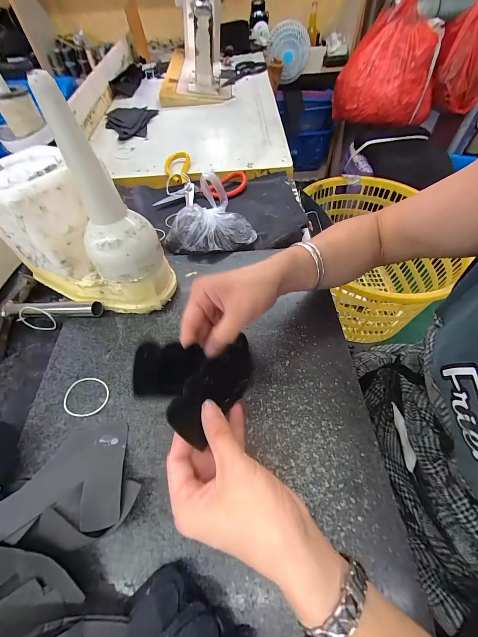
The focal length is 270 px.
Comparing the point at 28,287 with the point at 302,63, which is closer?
the point at 28,287

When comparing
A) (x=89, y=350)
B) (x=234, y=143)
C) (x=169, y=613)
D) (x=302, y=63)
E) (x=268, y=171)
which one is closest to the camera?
(x=169, y=613)

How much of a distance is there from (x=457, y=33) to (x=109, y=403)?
5.800 ft

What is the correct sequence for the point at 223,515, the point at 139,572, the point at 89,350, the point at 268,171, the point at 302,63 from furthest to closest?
1. the point at 302,63
2. the point at 268,171
3. the point at 89,350
4. the point at 139,572
5. the point at 223,515

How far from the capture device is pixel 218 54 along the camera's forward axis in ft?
3.809

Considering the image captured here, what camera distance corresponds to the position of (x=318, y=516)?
253 mm

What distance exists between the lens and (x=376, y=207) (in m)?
1.043

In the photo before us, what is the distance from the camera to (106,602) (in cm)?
22.6

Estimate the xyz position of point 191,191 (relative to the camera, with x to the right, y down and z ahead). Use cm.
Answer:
(-10.3, -27.8, 57.9)

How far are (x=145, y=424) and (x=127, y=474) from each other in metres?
0.051

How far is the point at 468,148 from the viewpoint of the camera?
4.558 ft

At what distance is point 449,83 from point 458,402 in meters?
1.608

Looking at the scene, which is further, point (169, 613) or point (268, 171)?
point (268, 171)

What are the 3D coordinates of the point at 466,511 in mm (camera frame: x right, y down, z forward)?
(238, 202, 277)

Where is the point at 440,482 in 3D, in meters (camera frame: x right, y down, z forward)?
(0.221, 0.180, 0.291)

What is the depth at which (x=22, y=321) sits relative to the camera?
1.372 feet

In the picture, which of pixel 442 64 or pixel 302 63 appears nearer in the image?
pixel 442 64

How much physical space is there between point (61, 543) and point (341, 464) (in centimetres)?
26.9

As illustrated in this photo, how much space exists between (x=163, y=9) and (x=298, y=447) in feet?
7.339

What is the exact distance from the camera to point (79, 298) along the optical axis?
1.304 feet

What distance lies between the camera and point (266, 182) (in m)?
0.605

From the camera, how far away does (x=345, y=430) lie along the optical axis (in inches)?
11.59

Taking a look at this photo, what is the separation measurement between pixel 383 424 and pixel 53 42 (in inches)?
90.45
